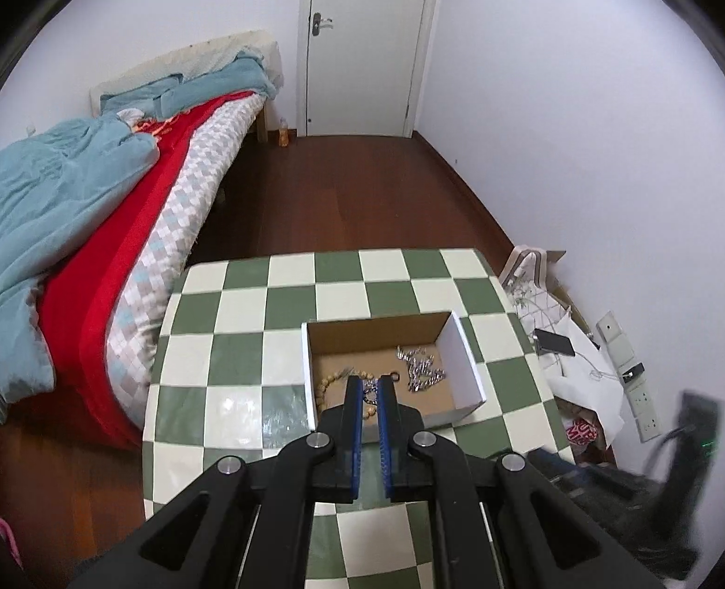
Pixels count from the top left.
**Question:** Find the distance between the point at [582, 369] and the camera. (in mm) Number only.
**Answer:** 614

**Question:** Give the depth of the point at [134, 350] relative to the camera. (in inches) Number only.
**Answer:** 12.8

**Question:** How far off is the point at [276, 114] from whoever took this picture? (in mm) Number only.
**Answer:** 1789

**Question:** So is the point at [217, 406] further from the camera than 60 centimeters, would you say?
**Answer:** No

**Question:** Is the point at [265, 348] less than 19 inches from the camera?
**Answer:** Yes

